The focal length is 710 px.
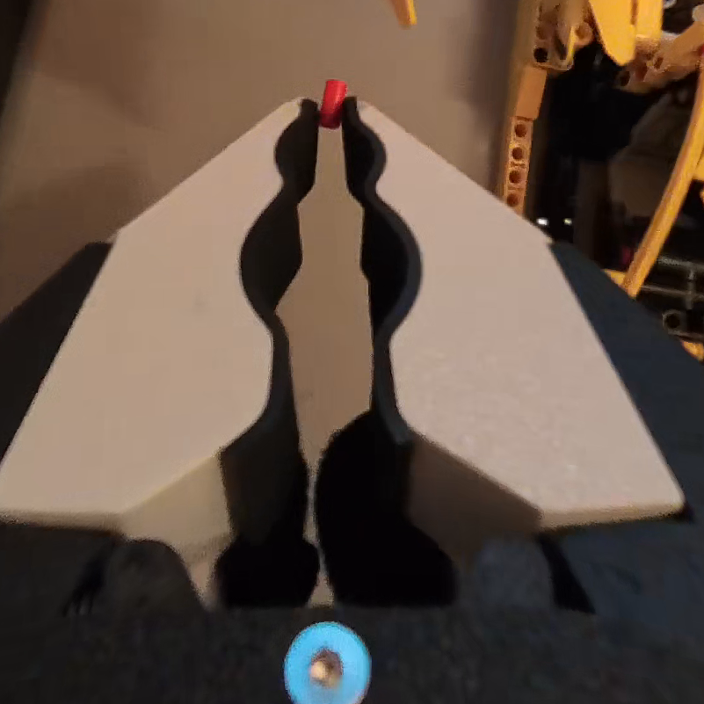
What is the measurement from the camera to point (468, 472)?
0.071 metres

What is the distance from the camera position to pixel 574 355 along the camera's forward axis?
0.268 feet

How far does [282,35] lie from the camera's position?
0.209 meters

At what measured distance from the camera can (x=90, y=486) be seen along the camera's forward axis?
0.230ft

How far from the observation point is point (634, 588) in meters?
0.065
